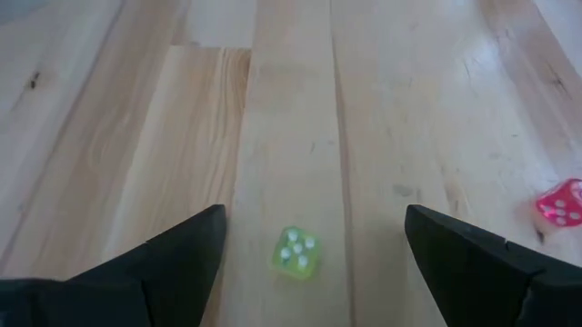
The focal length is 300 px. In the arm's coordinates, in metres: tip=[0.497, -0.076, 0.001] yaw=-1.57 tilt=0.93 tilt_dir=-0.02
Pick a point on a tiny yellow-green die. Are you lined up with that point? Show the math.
Tiny yellow-green die: pixel (296, 252)
Going straight down, the gripper lands at: (318, 222)
Gap right in the image ≈ -0.009 m
Gap up in the image ≈ -0.014 m
Image right, in the arm's axes = (cos(yaw), sin(yaw)) = (cos(-1.57), sin(-1.57)) = (0.001, -1.000)
Image up, in the arm's axes = (-sin(yaw), cos(yaw)) = (1.000, 0.001)
Move = gap right * image right + gap up * image up = -0.009 * (0.001, -1.000) + (-0.014) * (1.000, 0.001) = (-0.014, 0.009) m
Target = tip + move = (0.497, -0.076) + (-0.014, 0.009) = (0.483, -0.067) m
Length of the move = sqrt((-0.014)^2 + 0.009^2) = 0.017 m
Lined up (within 0.02 m)? 0.017 < 0.02, so yes
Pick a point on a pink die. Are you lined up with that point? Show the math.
Pink die: pixel (560, 201)
Going straight down, the gripper lands at: (318, 222)
Gap right in the image ≈ 0.092 m
Gap up in the image ≈ 0.006 m
Image right, in the arm's axes = (cos(yaw), sin(yaw)) = (cos(-1.57), sin(-1.57)) = (0.001, -1.000)
Image up, in the arm's axes = (-sin(yaw), cos(yaw)) = (1.000, 0.001)
Move = gap right * image right + gap up * image up = 0.092 * (0.001, -1.000) + 0.006 * (1.000, 0.001) = (0.006, -0.092) m
Target = tip + move = (0.497, -0.076) + (0.006, -0.092) = (0.503, -0.168) m
Length of the move = sqrt(0.006^2 + (-0.092)^2) = 0.092 m
Lined up (within 0.02 m)? 0.092 >= 0.02, so no
